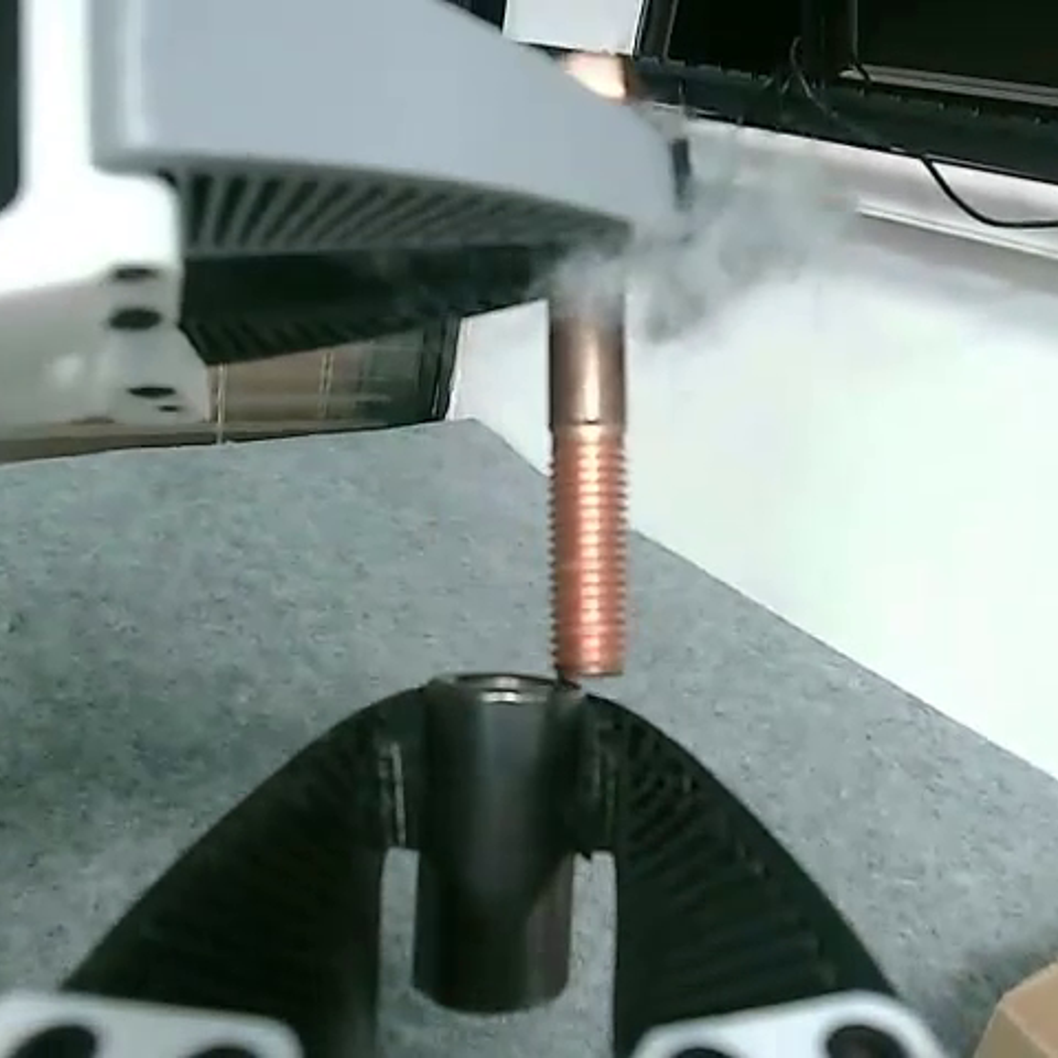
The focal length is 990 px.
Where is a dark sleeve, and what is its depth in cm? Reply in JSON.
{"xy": [497, 847], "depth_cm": 11.3}
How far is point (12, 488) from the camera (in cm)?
57.4
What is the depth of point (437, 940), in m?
0.116
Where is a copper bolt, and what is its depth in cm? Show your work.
Position in the image: (589, 530)
Endpoints: (585, 301), (591, 678)
Size in the image = √((591 − 585)² + (678 − 301)²) = 377 px
True size ≈ 4.8 cm
Distance from the camera = focal length × true size / size in the image = 990 × 4.8 / 377 = 12.6 cm
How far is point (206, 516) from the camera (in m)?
0.583
